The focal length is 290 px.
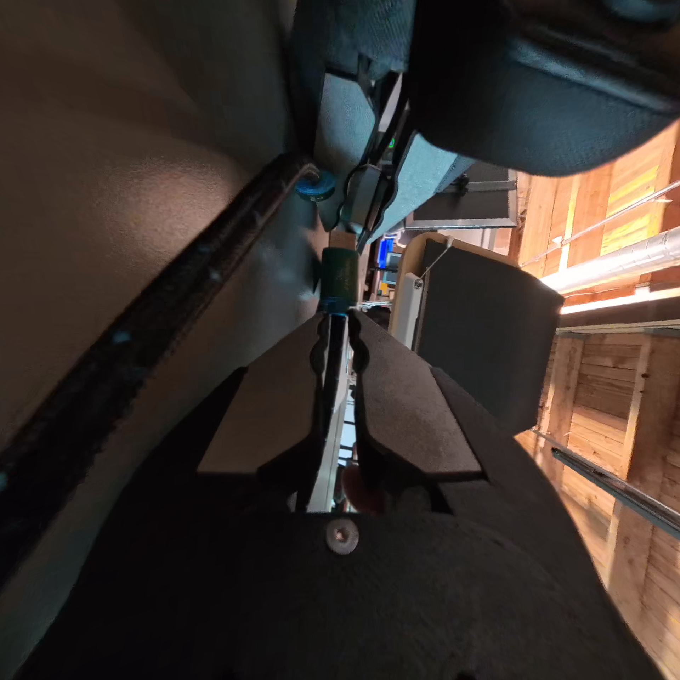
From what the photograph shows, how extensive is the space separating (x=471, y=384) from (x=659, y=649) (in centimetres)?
399.0

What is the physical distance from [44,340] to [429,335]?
14.84 inches

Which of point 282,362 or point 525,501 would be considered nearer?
point 525,501

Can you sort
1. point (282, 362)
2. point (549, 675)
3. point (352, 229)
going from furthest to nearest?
point (352, 229) > point (282, 362) > point (549, 675)

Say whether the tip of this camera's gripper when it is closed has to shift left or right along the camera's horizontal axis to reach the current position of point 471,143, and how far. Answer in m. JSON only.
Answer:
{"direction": "right", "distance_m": 0.023}

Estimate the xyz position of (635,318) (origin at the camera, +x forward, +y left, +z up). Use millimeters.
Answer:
(2292, -2374, 175)

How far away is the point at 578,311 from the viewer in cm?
253.5

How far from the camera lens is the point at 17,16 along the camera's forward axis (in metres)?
0.038

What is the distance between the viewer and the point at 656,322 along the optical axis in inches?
90.76

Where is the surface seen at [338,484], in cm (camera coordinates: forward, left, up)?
(195.6, 1.3, -99.2)

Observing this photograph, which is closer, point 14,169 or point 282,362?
point 14,169

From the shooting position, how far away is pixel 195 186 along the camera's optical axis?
0.075 m

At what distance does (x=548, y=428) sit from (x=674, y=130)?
10.747 feet

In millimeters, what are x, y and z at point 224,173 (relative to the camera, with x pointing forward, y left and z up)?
(87, 35, 51)

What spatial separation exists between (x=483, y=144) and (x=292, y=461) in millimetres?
75

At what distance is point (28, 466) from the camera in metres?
0.036

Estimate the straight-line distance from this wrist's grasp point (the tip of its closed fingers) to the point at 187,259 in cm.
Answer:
11.1

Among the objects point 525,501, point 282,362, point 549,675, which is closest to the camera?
point 549,675

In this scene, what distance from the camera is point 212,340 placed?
94 mm

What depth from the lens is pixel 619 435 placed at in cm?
301.0

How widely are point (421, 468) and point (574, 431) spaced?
4.841m

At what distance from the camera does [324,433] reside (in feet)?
0.423

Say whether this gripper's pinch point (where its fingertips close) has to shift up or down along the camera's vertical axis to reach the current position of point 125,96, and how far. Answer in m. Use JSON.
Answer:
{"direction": "up", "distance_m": 0.032}

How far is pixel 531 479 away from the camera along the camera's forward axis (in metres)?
0.063

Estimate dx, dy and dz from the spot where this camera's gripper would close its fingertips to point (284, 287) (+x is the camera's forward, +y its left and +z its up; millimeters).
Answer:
(1, 30, 14)

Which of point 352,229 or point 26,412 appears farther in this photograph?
point 352,229

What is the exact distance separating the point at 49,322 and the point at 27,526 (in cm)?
3.0
